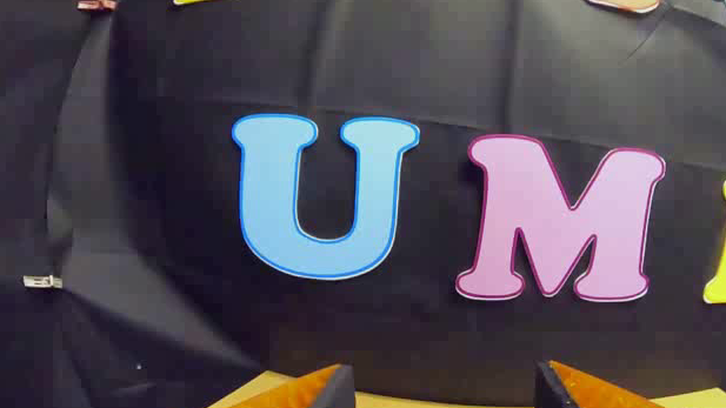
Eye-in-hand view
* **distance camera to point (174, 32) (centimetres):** 74
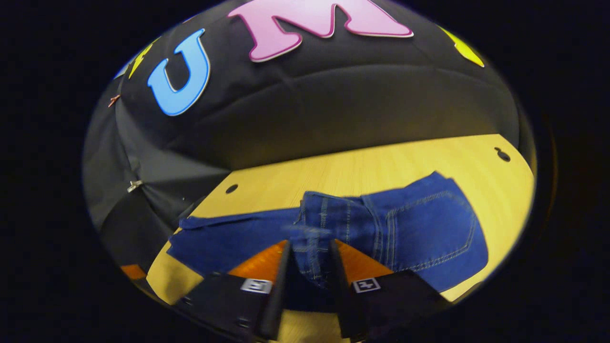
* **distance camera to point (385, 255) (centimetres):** 13
